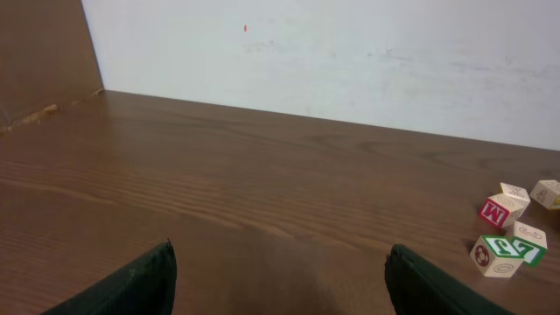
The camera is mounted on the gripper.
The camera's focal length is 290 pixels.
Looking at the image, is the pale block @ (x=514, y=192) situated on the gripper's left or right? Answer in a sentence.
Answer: To bring the tool in line with the pale block @ (x=514, y=192), nudge it right.
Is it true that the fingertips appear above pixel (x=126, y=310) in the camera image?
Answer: Yes.
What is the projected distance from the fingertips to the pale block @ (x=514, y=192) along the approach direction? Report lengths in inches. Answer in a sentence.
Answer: Depth-wise, along the approach, the pale block @ (x=514, y=192) lies in front of the fingers by 9.5 in.
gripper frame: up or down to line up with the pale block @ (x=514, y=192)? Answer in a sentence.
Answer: In the gripper's own frame, the vertical direction toward the pale block @ (x=514, y=192) is down.
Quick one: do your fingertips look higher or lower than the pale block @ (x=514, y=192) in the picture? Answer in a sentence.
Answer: The fingertips are lower in the picture.
